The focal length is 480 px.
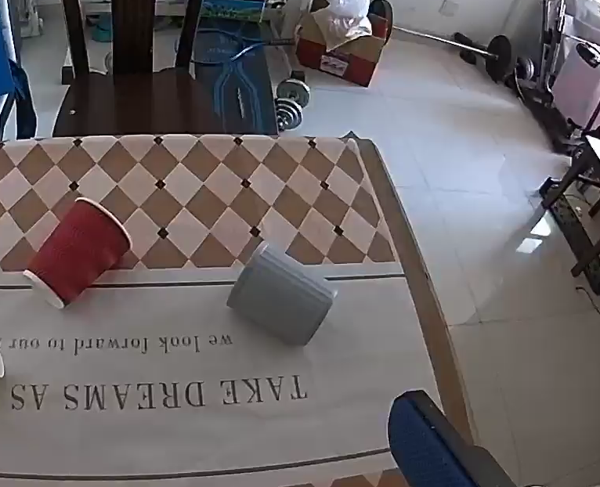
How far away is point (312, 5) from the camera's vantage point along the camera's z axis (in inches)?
86.74

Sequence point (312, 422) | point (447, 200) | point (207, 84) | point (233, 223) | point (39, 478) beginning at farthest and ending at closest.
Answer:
point (447, 200) → point (207, 84) → point (233, 223) → point (312, 422) → point (39, 478)

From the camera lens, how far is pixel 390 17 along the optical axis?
2.331 metres

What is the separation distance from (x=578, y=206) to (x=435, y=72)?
1.087 meters

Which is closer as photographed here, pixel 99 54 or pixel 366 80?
pixel 99 54

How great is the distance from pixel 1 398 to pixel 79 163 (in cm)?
36.0

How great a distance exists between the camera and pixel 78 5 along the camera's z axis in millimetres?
1097

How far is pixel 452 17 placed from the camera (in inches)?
105.86

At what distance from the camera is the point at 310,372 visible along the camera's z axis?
1.815 ft

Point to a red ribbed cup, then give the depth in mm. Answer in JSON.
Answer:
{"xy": [77, 251], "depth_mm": 487}

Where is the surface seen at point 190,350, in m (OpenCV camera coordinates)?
(-0.121, 0.122, 0.528)

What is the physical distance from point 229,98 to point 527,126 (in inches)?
71.05

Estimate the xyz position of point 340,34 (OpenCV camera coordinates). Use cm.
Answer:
(22.0, -94.5, 206.0)

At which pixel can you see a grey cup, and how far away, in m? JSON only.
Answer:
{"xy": [283, 294], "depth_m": 0.519}

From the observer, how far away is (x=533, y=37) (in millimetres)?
2751

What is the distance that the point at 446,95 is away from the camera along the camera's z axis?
2.471m

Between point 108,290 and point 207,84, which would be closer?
point 108,290

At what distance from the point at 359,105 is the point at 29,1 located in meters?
1.691

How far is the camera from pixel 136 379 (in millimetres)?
490
